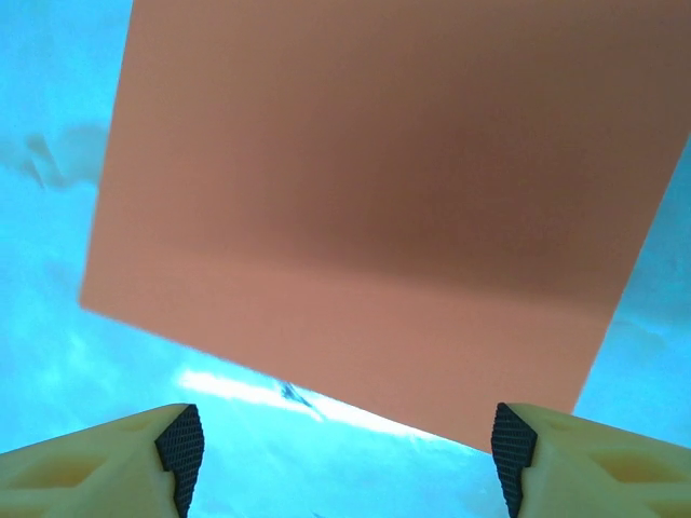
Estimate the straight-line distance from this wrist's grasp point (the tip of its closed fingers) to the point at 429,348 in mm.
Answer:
69

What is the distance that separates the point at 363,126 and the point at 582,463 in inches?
4.67

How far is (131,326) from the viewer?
174 mm

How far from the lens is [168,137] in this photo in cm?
16.0

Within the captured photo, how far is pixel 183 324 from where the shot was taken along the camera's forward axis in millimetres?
170

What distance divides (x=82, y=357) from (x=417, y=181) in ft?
0.515

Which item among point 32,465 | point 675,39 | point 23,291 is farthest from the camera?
point 23,291

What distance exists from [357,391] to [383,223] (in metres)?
0.064

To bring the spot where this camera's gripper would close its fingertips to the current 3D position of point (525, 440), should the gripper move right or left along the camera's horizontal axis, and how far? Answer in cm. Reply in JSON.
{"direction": "right", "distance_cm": 3.3}

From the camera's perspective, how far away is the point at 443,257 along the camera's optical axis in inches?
5.90

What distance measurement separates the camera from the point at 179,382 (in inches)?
6.84

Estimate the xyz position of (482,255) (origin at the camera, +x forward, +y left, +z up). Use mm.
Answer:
(148, -47, 3)

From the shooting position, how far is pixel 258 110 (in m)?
0.153

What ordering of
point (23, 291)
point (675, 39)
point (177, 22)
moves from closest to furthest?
point (675, 39)
point (177, 22)
point (23, 291)

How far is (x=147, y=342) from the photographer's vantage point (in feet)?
0.570

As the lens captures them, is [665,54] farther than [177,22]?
No

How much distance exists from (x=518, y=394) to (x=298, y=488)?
0.311 ft

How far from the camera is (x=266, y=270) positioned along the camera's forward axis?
161mm

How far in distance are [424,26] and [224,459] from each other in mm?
181

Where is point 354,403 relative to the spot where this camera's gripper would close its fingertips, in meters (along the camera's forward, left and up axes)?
(0.069, -0.003, -0.018)

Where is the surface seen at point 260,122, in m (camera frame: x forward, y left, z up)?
(0.154, 0.031, 0.051)

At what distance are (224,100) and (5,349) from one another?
0.482ft

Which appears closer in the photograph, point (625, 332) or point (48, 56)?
point (625, 332)

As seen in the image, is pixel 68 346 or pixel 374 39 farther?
pixel 68 346

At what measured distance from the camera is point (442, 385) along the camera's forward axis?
0.513ft

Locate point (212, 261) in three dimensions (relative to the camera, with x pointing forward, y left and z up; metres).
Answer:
(0.164, 0.052, 0.001)

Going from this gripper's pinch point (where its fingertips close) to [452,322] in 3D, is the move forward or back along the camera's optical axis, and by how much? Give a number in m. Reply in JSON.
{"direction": "forward", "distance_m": 0.059}
